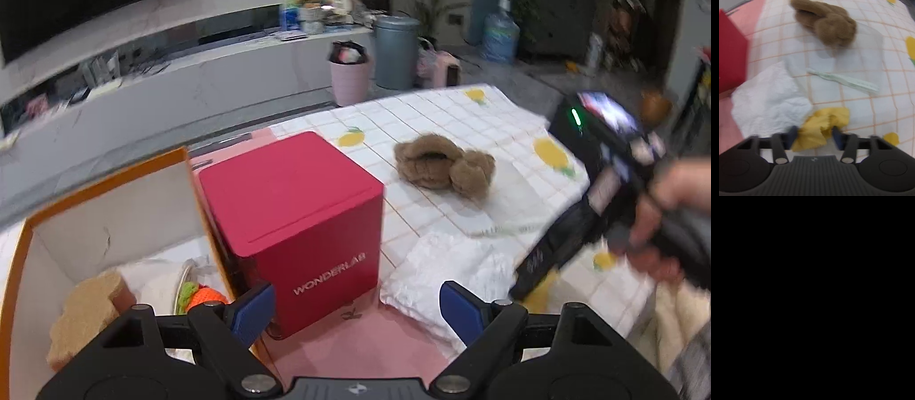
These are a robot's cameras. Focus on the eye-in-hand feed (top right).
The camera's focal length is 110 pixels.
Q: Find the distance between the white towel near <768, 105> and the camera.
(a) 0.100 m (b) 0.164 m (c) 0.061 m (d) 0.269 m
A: (b)
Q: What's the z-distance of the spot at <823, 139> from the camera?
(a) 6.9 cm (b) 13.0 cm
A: (b)
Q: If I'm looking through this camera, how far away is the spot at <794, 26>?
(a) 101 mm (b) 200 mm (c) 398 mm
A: (b)
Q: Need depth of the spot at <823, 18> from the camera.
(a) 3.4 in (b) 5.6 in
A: (b)
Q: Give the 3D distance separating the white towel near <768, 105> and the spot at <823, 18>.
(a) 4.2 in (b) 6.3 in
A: (b)
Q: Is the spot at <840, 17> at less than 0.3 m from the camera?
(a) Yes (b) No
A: (a)
